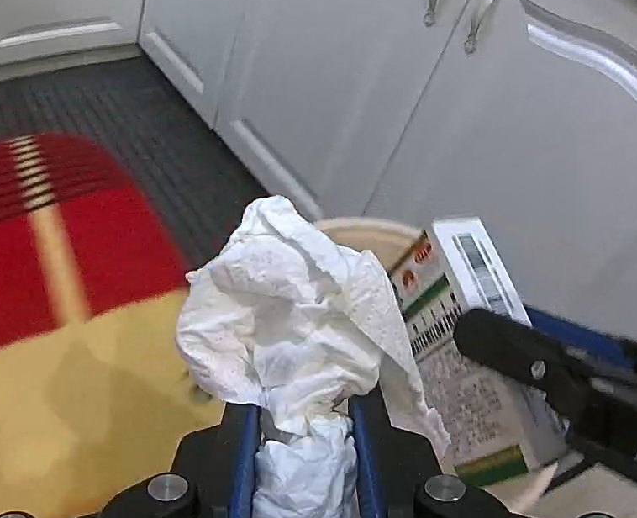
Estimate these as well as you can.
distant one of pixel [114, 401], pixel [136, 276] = pixel [136, 276]
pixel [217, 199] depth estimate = 40.8 in
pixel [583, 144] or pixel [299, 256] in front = pixel [299, 256]
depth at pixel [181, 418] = 7.9 in
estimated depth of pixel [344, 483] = 3.9 in
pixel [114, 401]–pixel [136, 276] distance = 2.7 in
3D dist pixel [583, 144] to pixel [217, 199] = 28.2 in
